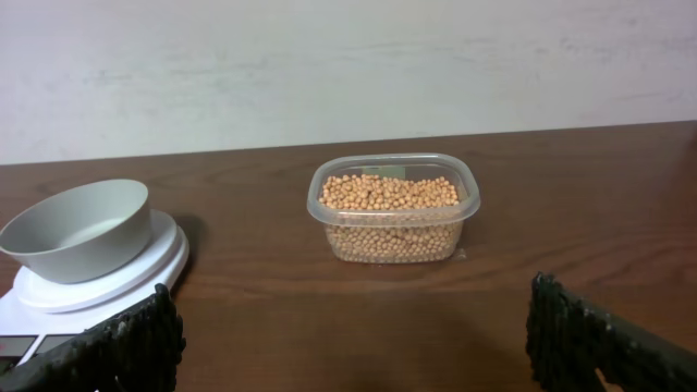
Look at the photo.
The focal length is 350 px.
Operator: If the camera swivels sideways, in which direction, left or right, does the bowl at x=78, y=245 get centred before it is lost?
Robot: left
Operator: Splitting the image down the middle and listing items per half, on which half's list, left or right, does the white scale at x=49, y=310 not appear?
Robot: right
